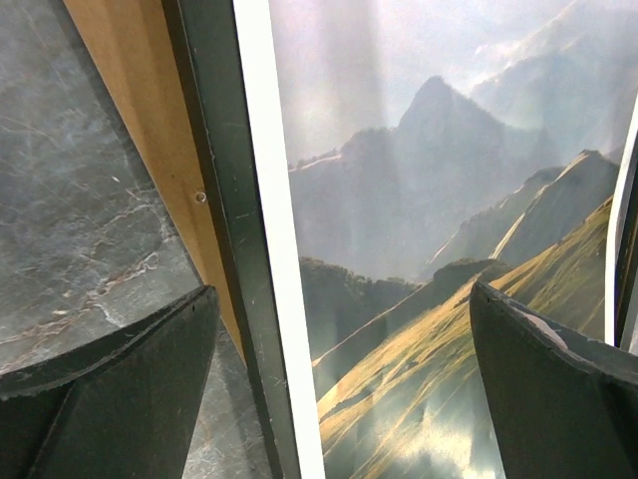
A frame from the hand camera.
What depth does the camera see pixel (618, 177) at?

29.2 cm

What depth does the camera see pixel (558, 364) at?

8.3 cm

What depth does the camera see pixel (188, 70) at?

12.8 cm

What depth does the camera see pixel (62, 81) at?

13.5 cm

What depth does the camera see pixel (212, 274) at?

17.1 cm

